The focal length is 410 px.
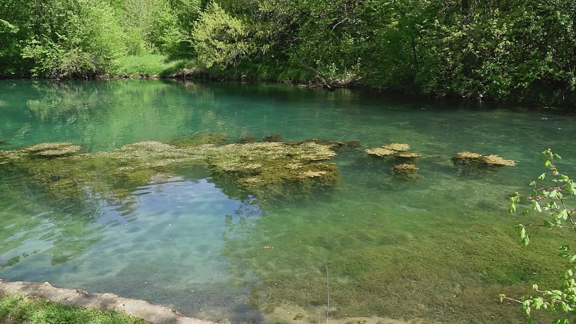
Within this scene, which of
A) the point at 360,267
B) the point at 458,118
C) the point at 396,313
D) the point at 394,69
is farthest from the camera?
the point at 394,69

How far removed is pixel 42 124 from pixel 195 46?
2471 cm

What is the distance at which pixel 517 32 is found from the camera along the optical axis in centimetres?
2191

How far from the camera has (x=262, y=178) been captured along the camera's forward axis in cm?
1083

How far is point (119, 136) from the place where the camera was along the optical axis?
16.8 meters

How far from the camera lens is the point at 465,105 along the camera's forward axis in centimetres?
2405

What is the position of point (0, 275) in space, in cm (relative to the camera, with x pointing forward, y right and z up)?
(621, -431, -170)

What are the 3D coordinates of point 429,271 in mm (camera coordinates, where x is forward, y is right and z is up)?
(6277, 2137, -1660)

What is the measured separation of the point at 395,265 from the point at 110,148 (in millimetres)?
11547

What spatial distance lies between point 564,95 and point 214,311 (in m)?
23.3

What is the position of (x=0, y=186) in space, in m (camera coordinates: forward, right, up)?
(10.42, -7.24, -0.62)

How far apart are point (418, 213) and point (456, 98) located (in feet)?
66.8

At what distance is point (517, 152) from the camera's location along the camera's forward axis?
13.4 meters

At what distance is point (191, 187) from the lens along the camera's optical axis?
1023 centimetres

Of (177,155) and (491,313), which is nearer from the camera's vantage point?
(491,313)

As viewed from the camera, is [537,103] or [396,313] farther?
[537,103]

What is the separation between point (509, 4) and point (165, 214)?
22.5 m

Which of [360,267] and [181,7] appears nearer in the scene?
[360,267]

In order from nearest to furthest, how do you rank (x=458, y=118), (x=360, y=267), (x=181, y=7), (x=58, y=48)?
1. (x=360, y=267)
2. (x=458, y=118)
3. (x=58, y=48)
4. (x=181, y=7)

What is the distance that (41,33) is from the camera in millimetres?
45781

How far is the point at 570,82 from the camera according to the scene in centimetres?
2022

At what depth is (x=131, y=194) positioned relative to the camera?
9.80m

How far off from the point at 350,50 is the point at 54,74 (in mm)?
33703
